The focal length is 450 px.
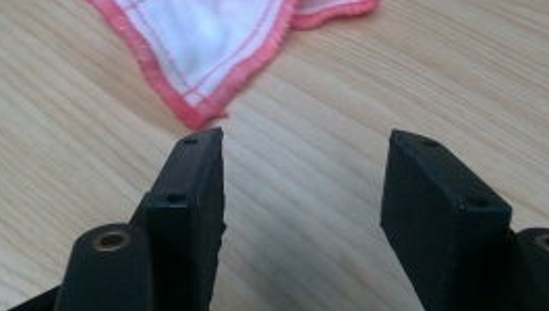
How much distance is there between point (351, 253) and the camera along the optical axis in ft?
0.424

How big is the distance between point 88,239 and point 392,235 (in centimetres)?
6.1

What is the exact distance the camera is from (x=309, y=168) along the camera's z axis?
0.467 ft

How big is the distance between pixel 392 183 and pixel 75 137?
102 millimetres

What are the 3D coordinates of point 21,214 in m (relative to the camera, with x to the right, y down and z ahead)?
(-0.074, 0.017, 0.129)

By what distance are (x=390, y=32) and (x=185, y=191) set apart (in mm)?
126

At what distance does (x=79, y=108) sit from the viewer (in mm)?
149

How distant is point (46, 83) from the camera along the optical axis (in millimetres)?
153

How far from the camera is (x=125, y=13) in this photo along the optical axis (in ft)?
0.464

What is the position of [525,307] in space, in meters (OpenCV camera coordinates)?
(0.035, 0.022, 0.065)

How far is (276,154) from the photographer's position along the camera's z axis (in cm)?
14.4

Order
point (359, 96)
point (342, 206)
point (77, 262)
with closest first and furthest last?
point (77, 262), point (342, 206), point (359, 96)

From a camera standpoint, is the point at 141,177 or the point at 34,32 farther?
the point at 34,32

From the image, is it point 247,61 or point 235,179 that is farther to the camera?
point 247,61

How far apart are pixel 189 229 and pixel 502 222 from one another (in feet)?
0.162

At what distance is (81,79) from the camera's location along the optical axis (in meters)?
0.155

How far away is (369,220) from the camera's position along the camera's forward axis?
13.4 cm

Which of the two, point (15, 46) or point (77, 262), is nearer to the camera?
point (77, 262)

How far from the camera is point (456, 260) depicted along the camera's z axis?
0.074m

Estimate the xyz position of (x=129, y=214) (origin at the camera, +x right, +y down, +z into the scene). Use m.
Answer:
(-0.043, 0.017, 0.131)

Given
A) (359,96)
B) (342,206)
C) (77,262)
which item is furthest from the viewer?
(359,96)

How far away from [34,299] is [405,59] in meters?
0.144

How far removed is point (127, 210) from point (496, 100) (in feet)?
0.424
